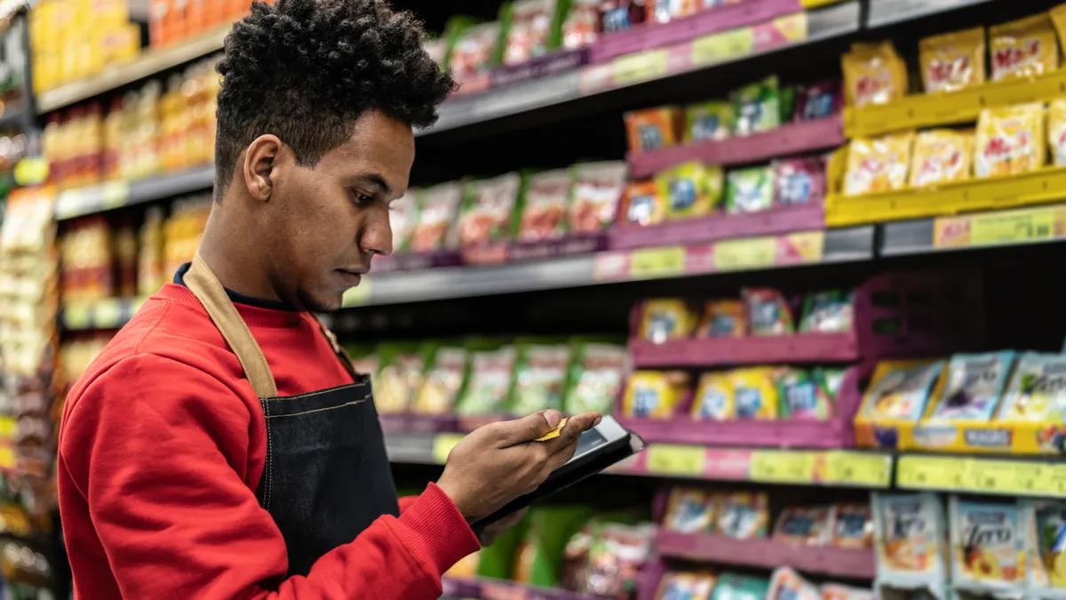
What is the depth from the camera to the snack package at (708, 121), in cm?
229.1
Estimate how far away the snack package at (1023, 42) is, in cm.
181.6
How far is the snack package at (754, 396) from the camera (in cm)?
211.9
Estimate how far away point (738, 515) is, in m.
2.20
